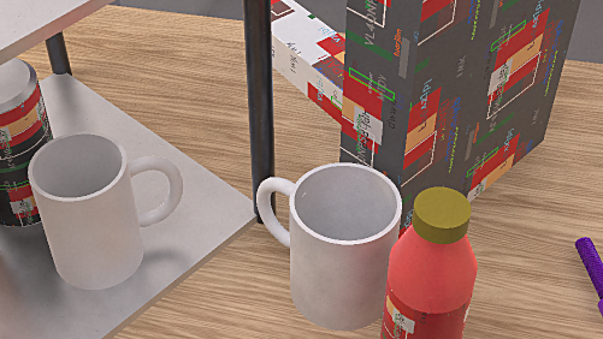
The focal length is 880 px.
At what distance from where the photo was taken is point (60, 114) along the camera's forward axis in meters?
0.752

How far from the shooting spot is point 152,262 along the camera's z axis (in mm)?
637

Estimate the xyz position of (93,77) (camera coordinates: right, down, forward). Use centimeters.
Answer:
(-19.3, -8.6, 80.1)

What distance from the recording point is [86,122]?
74.5 cm

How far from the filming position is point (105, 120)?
0.746 meters

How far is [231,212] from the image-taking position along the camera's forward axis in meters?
0.673

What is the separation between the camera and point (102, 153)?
0.608 m

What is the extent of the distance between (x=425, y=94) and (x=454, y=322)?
136mm

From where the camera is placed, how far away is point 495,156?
681 mm

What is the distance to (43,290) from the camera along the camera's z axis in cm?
61.8

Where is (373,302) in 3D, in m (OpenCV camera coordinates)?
(0.047, 0.089, 0.594)
